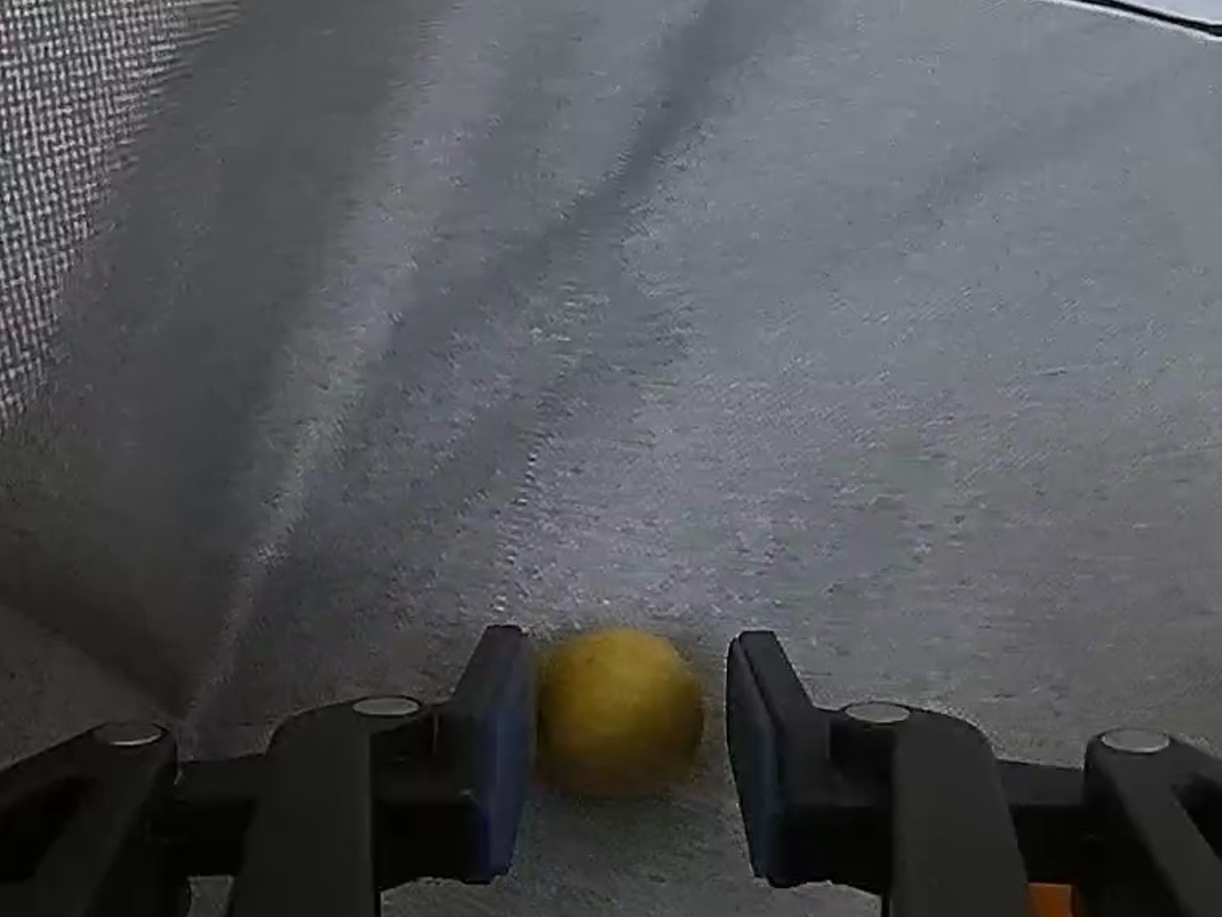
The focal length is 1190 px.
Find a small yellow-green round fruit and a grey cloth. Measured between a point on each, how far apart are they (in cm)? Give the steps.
Small yellow-green round fruit: pixel (614, 689), depth: about 16.7 cm
Grey cloth: pixel (11, 229), depth: about 10.9 cm
Difference across the image: about 8.5 cm
Depth difference = 16.7 - 10.9 = 5.8 cm
Straight-line distance = sqrt(difference across the image^2 + depth difference^2) = sqrt(8.5^2 + 5.8^2) = 10.3 cm
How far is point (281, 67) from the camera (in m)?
0.172
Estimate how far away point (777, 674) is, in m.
0.133
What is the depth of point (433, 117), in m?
0.263
